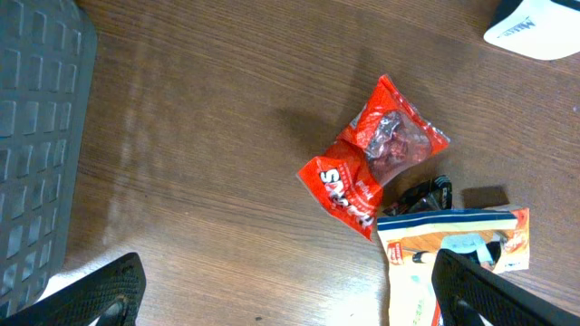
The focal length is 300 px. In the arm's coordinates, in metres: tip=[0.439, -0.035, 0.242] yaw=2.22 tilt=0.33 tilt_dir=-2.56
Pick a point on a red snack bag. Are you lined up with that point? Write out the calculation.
Red snack bag: at (390, 139)
Spot straight below the gripper: (285, 165)
Gap right in the picture ≈ 0.110 m
Gap up in the picture ≈ 0.032 m
Picture right, in the arm's axes = (cos(yaw), sin(yaw)) = (cos(2.22), sin(2.22)) = (-0.605, 0.797)
Picture up, in the arm's axes = (-sin(yaw), cos(yaw)) = (-0.797, -0.605)
Move = gap right * picture right + gap up * picture up = 0.110 * (-0.605, 0.797) + 0.032 * (-0.797, -0.605) = (-0.092, 0.068) m
Target = tip + move = (0.439, -0.035) + (-0.092, 0.068) = (0.347, 0.033) m
Length of the move = sqrt((-0.092)^2 + 0.068^2) = 0.114 m
Lined up (within 0.02 m)? 0.114 >= 0.02, so no
